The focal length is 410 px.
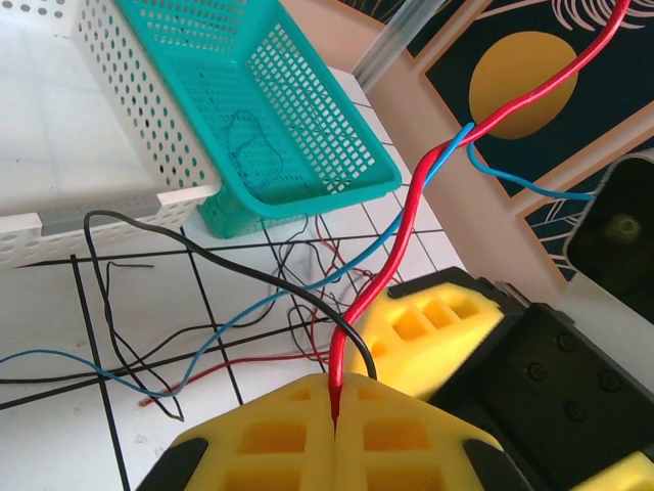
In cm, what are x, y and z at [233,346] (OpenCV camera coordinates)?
(-8.4, 9.0, 37.1)

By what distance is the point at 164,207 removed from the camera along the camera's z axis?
0.315m

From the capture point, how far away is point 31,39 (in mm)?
408

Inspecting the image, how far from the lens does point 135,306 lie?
1.103 feet

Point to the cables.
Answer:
(483, 127)

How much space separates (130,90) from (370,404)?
1.400 feet

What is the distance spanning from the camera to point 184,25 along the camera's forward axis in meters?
0.518

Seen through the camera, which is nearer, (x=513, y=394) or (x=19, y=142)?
(x=513, y=394)

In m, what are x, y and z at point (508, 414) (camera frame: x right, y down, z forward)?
(0.067, 0.061, 0.147)

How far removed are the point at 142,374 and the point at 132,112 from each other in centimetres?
26.1

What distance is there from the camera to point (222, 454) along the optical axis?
61 mm

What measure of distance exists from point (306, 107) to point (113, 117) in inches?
9.81

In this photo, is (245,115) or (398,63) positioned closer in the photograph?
(245,115)

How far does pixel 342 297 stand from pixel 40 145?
0.340 meters

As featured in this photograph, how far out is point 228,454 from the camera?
61 mm

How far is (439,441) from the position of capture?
6.4 centimetres

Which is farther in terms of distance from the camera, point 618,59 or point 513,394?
point 618,59

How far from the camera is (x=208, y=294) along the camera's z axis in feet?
1.260
